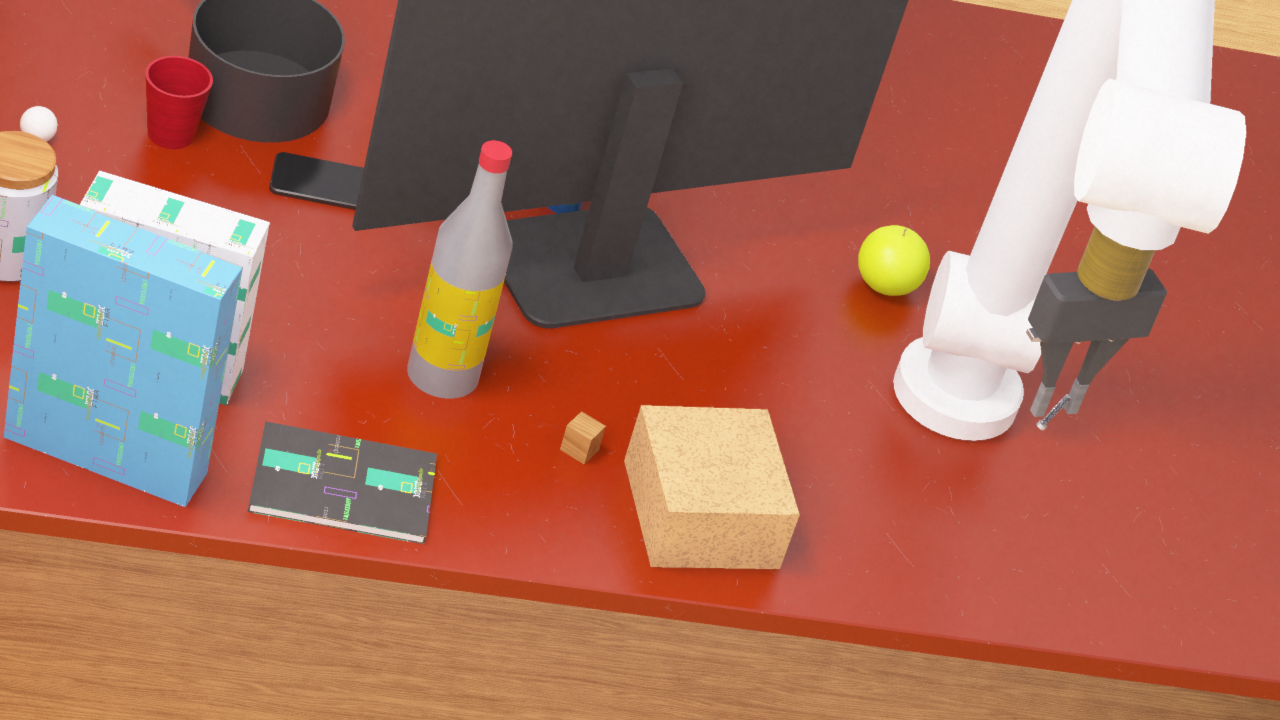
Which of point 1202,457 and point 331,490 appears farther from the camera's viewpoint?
point 1202,457

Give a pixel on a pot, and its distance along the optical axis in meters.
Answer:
(267, 66), 3.387 meters

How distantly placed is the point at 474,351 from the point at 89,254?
47.4 centimetres

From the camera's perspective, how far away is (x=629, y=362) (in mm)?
3154

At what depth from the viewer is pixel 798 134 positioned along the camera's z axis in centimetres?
324.3

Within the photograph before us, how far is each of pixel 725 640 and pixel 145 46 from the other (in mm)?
1151

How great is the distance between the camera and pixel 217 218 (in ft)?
9.411

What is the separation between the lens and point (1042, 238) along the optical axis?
3.021 meters

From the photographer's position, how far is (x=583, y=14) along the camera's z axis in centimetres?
297.5

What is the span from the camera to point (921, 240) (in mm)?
3312

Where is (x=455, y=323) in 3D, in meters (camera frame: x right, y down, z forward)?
(-0.187, -0.037, 2.981)

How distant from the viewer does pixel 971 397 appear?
125.02 inches

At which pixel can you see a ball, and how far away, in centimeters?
(39,122), 317.7 centimeters

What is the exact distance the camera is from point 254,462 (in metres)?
2.920

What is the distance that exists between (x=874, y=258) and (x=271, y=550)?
0.817m

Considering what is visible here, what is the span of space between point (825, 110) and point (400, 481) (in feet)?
2.184

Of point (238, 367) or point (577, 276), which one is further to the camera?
point (577, 276)

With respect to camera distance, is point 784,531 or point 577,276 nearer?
point 784,531

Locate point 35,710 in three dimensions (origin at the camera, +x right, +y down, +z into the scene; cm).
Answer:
(-73.7, 42.8, 359.7)
